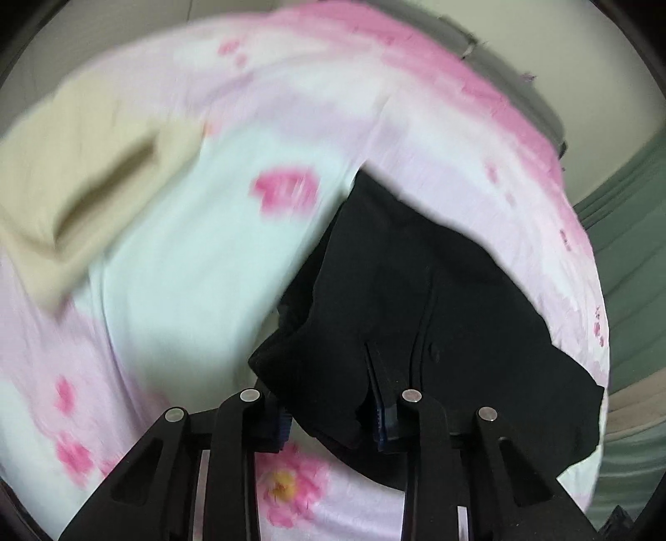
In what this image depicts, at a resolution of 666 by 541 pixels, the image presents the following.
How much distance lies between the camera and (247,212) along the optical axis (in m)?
0.199

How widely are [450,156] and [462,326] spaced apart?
286mm

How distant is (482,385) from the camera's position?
0.205 metres

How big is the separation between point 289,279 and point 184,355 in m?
0.094

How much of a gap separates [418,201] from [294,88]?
249mm

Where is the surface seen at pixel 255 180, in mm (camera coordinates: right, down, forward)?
(-67, -92, 213)

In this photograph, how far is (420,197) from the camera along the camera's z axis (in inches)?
11.08

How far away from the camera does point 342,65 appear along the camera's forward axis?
36.5 centimetres

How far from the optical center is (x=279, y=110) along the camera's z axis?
10.62 inches

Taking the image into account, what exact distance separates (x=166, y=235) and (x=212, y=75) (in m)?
0.301

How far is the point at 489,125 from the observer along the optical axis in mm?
583

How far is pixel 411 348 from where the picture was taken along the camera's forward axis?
192mm

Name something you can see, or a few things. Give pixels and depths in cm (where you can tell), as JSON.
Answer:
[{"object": "pink floral bedspread", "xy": [200, 266], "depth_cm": 17.4}, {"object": "folded beige garment", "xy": [83, 187]}]

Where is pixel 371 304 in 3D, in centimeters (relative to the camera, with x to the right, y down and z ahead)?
(3.1, 1.6, 18.4)

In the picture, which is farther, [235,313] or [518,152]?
[518,152]

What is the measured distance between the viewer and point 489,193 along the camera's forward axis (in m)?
0.350

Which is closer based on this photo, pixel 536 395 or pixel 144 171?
pixel 144 171
